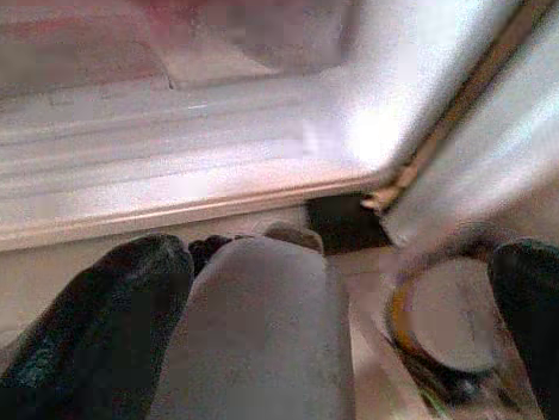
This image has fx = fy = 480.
Prompt: Range to the spot at column 129, row 93 (inches)? No need to be exact.
Response: 17 inches

Prompt: What depth would a depth sensor at the camera report for the spot at column 550, row 34 (inches)? No need to be exact.
Response: 7 inches

Prompt: What's the camera's distance to the spot at column 391, row 18 (inches)? No need to be exact.
Response: 12 inches

Prompt: How far away does the spot at column 249, row 193 sit from the point where this was shot (inches)? No need to be exact.
Response: 16 inches

